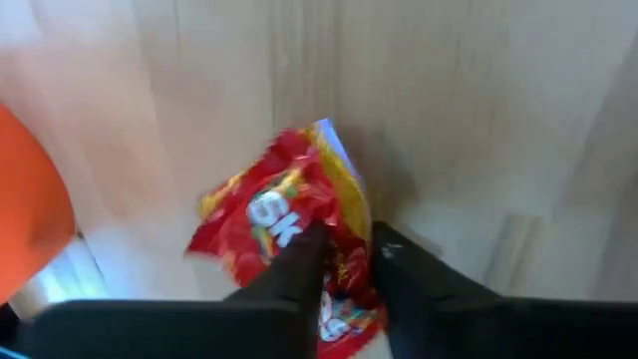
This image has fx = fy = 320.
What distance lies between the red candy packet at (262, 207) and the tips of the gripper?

1.3 inches

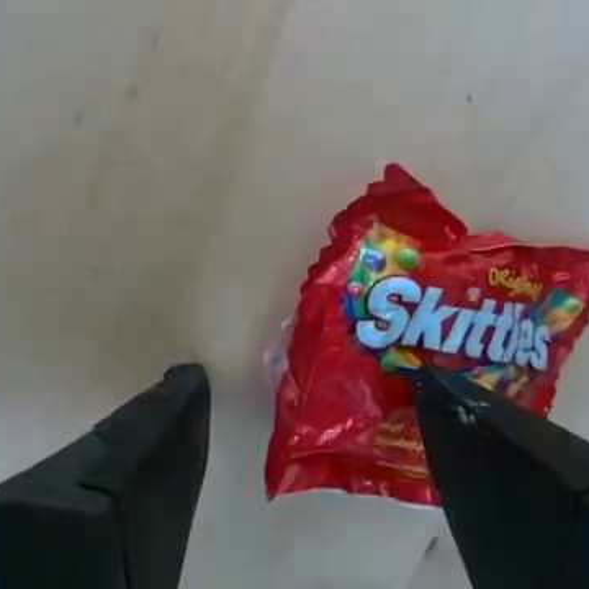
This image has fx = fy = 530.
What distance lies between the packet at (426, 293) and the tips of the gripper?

1.2 inches

